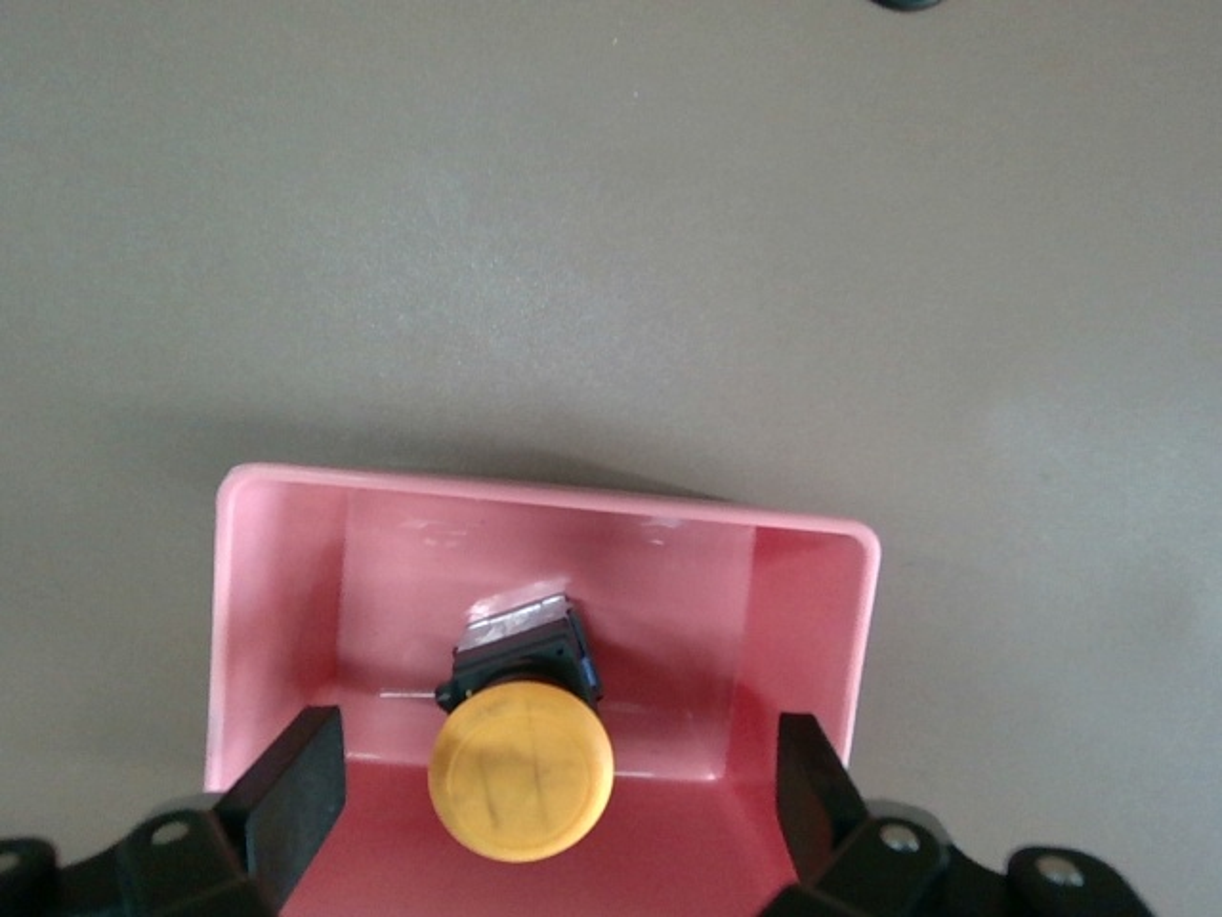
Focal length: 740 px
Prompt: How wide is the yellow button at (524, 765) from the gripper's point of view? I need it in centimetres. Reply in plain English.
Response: Maybe 3.7 cm.

